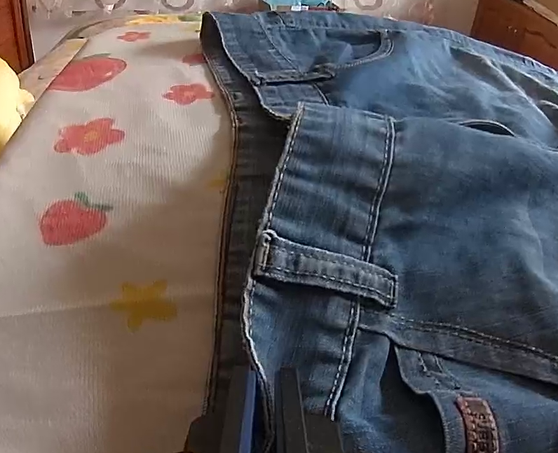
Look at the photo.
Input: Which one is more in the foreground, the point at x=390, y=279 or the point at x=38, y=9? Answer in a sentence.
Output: Depth-wise, of the point at x=390, y=279 and the point at x=38, y=9, the nearer is the point at x=390, y=279.
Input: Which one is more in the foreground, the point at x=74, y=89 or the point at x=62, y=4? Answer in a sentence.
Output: Depth-wise, of the point at x=74, y=89 and the point at x=62, y=4, the nearer is the point at x=74, y=89.
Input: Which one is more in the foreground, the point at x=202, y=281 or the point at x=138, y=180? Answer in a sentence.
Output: Depth-wise, of the point at x=202, y=281 and the point at x=138, y=180, the nearer is the point at x=202, y=281.
